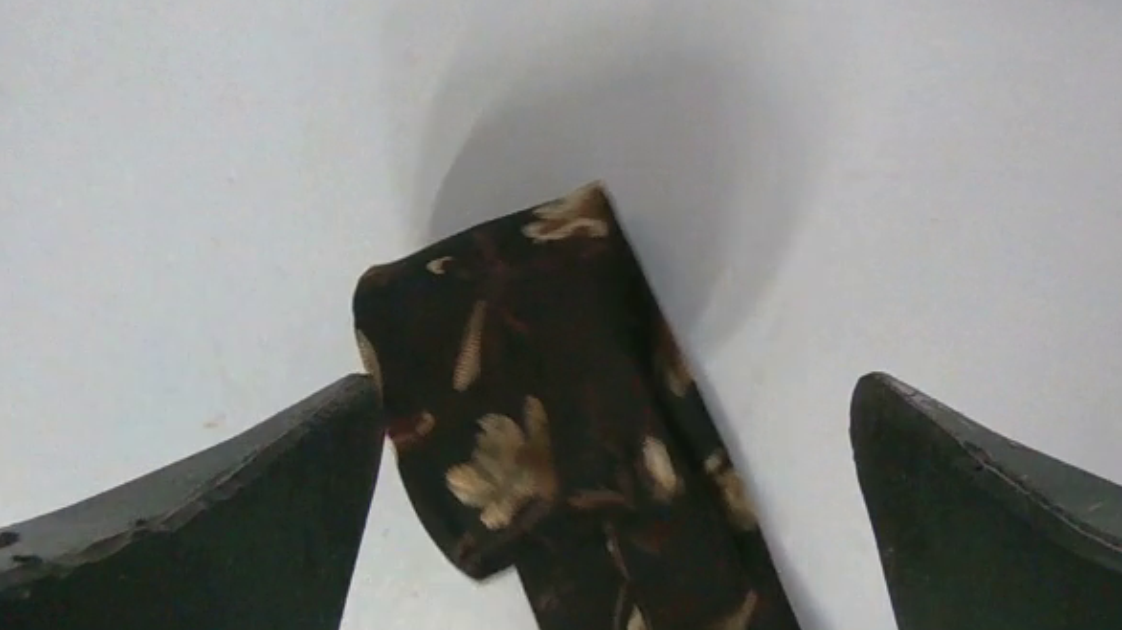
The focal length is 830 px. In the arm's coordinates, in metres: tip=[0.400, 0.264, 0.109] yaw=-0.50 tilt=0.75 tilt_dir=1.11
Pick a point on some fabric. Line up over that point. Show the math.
Fabric: pixel (560, 452)
Where the gripper would land: (620, 353)
Error right in the image ≈ -0.013 m
Error up in the image ≈ -0.022 m
Image right, in the arm's axes = (cos(yaw), sin(yaw)) = (cos(-0.50), sin(-0.50)) = (0.878, -0.479)
Image up, in the arm's axes = (-sin(yaw), cos(yaw)) = (0.479, 0.878)
Move = error right * image right + error up * image up = -0.013 * (0.878, -0.479) + (-0.022) * (0.479, 0.878) = (-0.022, -0.013) m
Goal = tip + move = (0.400, 0.264) + (-0.022, -0.013) = (0.378, 0.251) m
Distance to move = sqrt((-0.022)^2 + (-0.013)^2) = 0.026 m
Already lined up (within 0.02 m)? 0.026 >= 0.02, so no
